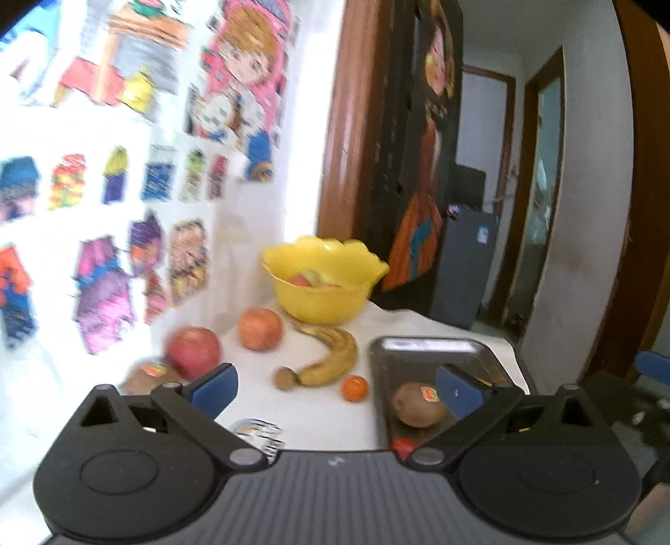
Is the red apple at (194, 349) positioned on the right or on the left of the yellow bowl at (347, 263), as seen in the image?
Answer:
left
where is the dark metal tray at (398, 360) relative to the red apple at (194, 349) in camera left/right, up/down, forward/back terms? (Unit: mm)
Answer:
right 261 millimeters, down 38 millimeters, forward 130 millimeters
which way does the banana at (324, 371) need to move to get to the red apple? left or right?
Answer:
left
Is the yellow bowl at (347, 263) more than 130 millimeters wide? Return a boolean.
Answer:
true
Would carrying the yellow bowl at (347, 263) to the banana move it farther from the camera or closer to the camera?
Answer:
closer
